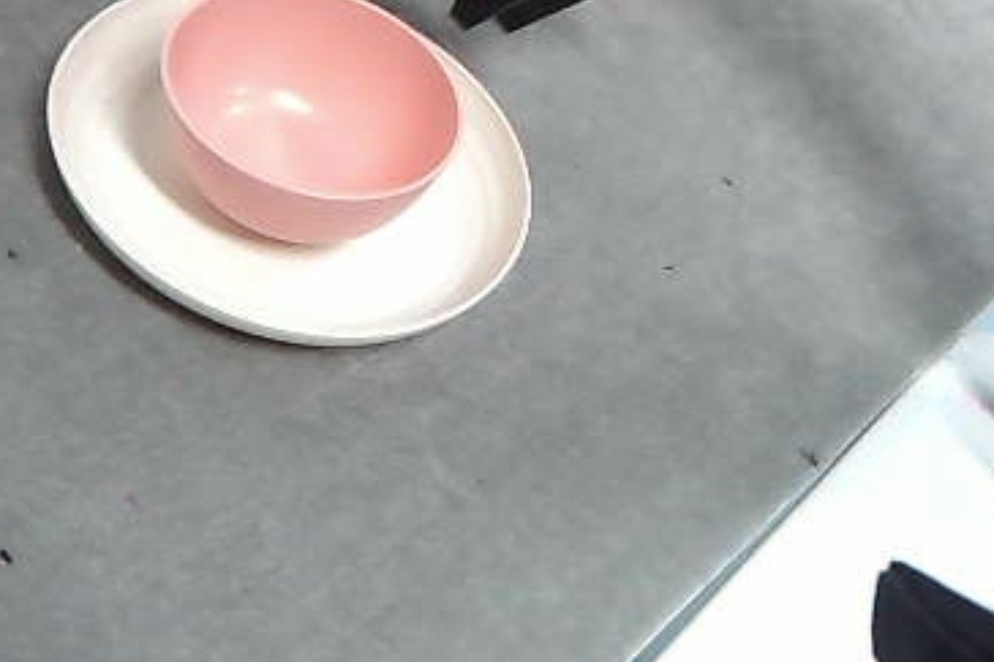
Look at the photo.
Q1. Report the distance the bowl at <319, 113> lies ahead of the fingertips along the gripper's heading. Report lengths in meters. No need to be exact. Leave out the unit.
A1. 0.43

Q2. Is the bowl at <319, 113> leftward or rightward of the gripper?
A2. left

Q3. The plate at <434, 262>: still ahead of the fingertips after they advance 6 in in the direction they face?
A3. Yes.

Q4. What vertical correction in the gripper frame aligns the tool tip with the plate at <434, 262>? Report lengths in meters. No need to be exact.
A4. down by 0.09

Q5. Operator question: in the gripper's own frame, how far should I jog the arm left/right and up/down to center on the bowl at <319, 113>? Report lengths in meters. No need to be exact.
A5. left by 0.04, down by 0.04

